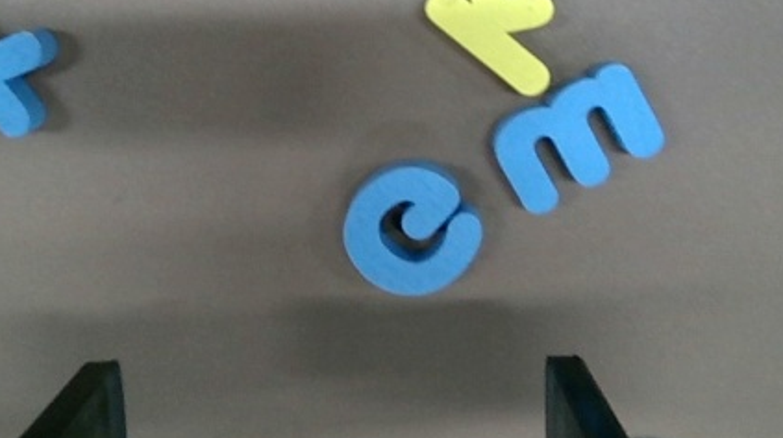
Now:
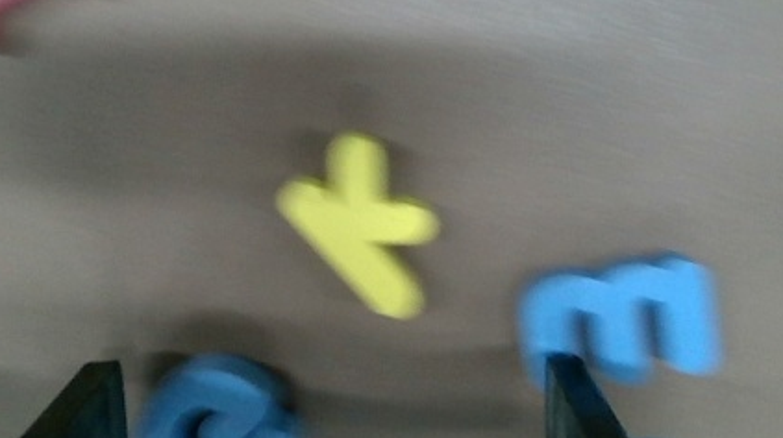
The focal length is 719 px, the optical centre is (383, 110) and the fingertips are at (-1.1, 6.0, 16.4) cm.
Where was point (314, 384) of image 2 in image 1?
[481, 173]
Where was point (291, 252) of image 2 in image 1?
[438, 57]
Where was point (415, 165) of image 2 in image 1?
out of view
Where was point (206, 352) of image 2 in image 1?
[386, 162]
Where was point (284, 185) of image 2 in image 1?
out of view
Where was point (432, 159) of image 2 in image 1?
out of view
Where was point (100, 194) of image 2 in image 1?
[263, 37]
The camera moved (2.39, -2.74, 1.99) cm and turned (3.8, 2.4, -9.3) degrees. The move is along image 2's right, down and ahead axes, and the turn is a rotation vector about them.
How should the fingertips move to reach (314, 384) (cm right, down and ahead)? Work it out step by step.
Same point in image 1: (481, 173)
Lens distortion: small
Corrected for the turn = (481, 173) rotated by (-3.8, -2.4, 9.3) degrees = (436, 233)
Parallax in y = 233 - 384 = -151 px
Pixels from centre = 233 - 110 = 123 px
Depth = (focal length × move down - pixels from centre × move ahead) / parallax = (719 × (-2.74) - 123 × 1.99) / (-151) = (-1970.06 - 244.77) / (-151) = -2214.83 / (-151) = 14.7 cm
Right of the camera = (x - centre x) × depth / focal length = (314 - 383) × 14.7 / 719 = -1.4 cm
Down from the camera = (y - centre y) × depth / focal length = (384 - 110) × 14.7 / 719 = 5.6 cm
From the fingertips = (right, down, depth) - fingertips = (-1.4, 5.6, 14.7) - (-1.1, 6.0, 16.4) = (-0.3, -0.4, -1.7) cm
Between the fingers? yes
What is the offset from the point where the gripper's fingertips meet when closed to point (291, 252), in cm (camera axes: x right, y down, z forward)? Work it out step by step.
Same point in image 1: (438, 57)
Lens distortion: small
Corrected for the turn = (438, 57) rotated by (-3.8, -2.4, 9.3) degrees = (412, 112)
Parallax in y = 112 - 252 = -140 px
Pixels from centre = 112 - 110 = 2 px
Depth = (focal length × move down - pixels from centre × move ahead) / parallax = (719 × (-2.74) - 2 × 1.99) / (-140) = (-1970.06 - 3.98) / (-140) = -1974.04 / (-140) = 14.1 cm
Right of the camera = (x - centre x) × depth / focal length = (291 - 383) × 14.1 / 719 = -1.8 cm
Down from the camera = (y - centre y) × depth / focal length = (252 - 110) × 14.1 / 719 = 2.8 cm
From the fingertips = (right, down, depth) - fingertips = (-1.8, 2.8, 14.1) - (-1.1, 6.0, 16.4) = (-0.7, -3.2, -2.3) cm
Between the fingers? no
